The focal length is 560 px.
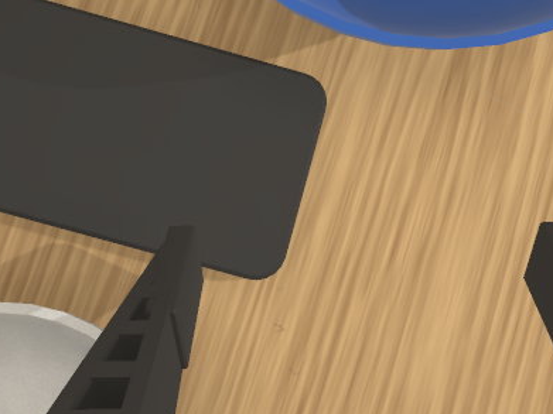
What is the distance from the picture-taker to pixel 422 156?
0.203 metres

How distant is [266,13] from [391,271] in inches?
4.12

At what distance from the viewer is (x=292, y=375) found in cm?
20.0

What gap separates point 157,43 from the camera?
194mm

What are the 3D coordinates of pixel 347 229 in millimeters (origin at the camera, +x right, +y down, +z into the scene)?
(25, 8, 202)

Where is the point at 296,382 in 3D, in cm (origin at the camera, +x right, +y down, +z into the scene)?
(0.7, 6.0, 20.0)

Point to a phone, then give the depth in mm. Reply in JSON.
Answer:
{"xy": [85, 122], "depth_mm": 193}

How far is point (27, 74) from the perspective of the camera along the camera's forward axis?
193 mm

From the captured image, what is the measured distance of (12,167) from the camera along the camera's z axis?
0.192m

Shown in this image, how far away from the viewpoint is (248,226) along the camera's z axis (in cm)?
19.3

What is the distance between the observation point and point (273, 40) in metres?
0.203

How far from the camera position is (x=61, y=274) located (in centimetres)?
19.9
